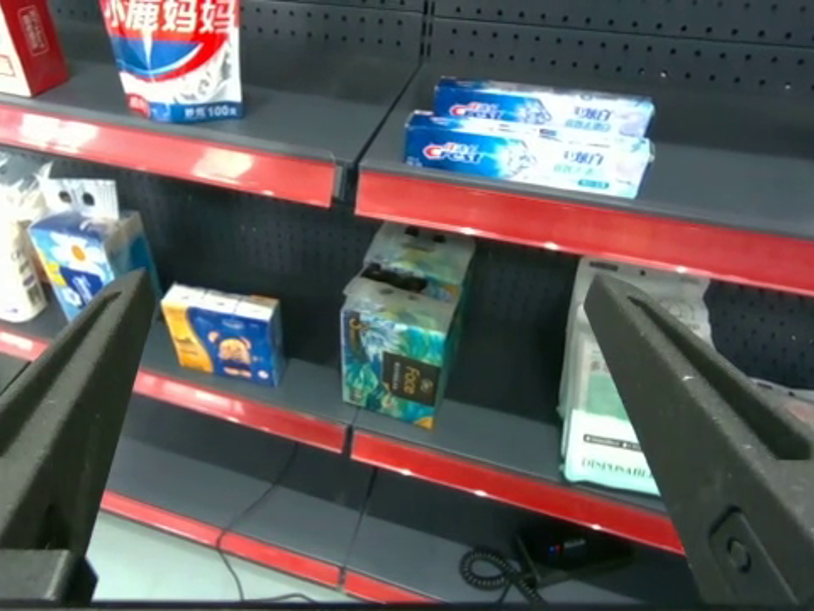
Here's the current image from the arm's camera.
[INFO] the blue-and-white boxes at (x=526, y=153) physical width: 1.8 in
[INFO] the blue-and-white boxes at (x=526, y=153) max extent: 7.7 in
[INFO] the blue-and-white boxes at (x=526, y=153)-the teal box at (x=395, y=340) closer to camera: The blue-and-white boxes
